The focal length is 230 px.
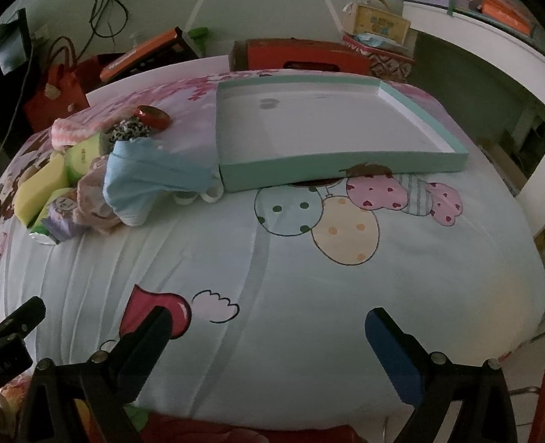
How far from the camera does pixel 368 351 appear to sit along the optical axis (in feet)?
0.376

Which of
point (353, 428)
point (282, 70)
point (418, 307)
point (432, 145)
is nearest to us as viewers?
point (353, 428)

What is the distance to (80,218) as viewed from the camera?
0.144 meters

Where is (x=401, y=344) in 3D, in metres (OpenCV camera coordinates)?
(0.050, 0.045, 0.069)

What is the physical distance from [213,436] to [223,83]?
40.0 centimetres

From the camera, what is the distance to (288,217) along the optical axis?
179 mm

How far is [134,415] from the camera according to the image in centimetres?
8.3

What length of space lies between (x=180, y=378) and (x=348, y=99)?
40.3 cm

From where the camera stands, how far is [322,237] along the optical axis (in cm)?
16.6

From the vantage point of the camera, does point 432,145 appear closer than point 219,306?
No

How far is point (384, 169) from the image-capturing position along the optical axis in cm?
20.4

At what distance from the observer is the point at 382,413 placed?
88 millimetres

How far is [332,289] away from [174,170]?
134 millimetres

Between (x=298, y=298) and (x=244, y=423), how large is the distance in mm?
83

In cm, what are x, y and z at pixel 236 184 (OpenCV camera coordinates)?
(-2.9, -3.0, 18.9)

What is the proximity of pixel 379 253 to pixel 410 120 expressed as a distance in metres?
0.269

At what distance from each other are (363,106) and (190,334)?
36.5 cm

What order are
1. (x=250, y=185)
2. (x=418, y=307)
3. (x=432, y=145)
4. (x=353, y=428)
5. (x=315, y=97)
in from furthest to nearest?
(x=315, y=97) > (x=432, y=145) > (x=250, y=185) > (x=418, y=307) > (x=353, y=428)

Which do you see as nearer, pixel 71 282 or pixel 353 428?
pixel 353 428

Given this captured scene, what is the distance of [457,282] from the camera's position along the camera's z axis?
5.48 inches

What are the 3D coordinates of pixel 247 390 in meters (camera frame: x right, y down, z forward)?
(-0.013, 0.092, 0.102)

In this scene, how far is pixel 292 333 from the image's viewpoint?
0.405 feet

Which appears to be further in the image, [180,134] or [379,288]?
[180,134]
